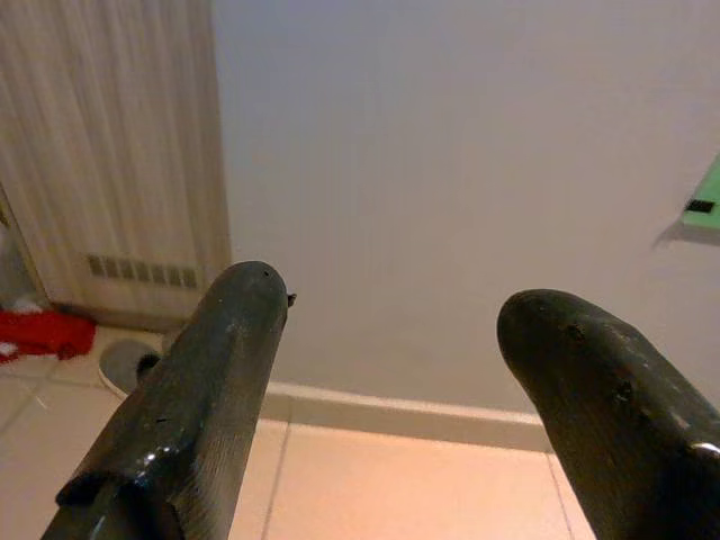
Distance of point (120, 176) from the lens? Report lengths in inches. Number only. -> 34.2
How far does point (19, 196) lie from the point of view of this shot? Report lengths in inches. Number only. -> 36.0
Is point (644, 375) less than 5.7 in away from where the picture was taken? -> Yes
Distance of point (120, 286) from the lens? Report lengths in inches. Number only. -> 40.7
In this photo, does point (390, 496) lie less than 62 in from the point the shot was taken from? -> Yes
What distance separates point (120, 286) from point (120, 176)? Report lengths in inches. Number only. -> 11.2
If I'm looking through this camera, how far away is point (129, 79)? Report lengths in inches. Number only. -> 29.8
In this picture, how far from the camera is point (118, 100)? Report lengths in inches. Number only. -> 30.8
